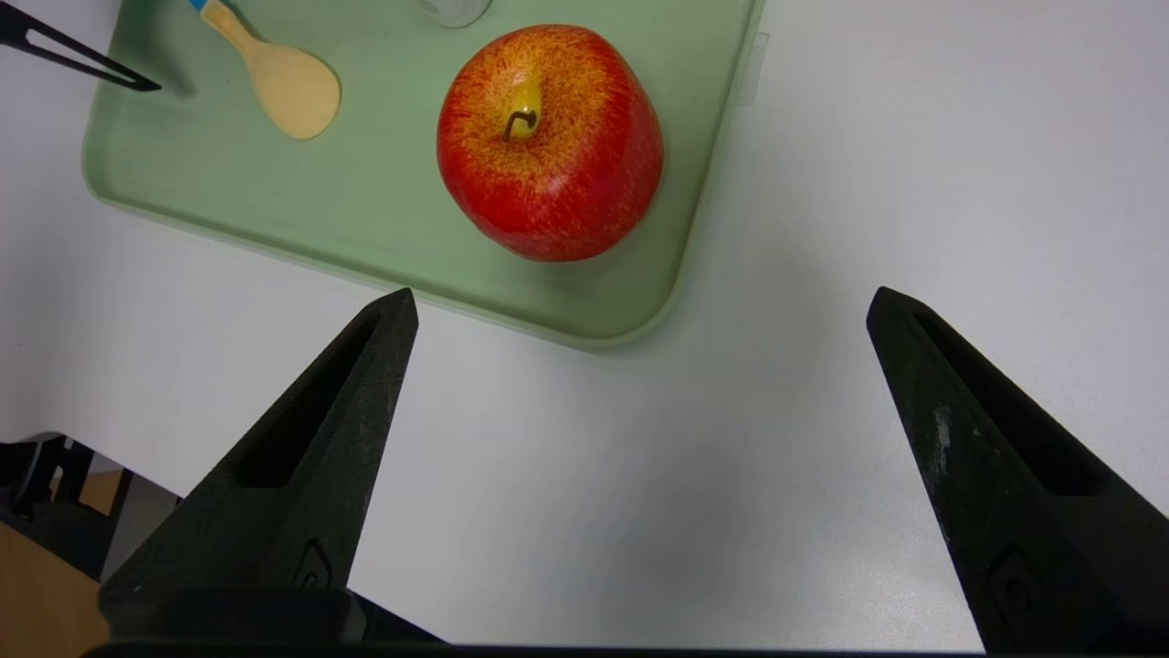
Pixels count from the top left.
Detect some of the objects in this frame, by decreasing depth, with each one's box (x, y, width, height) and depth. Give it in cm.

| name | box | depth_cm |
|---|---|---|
| wooden spoon | [191, 0, 150, 140] | 30.6 |
| green tray | [83, 0, 680, 346] | 29.3 |
| red apple | [437, 25, 226, 236] | 18.4 |

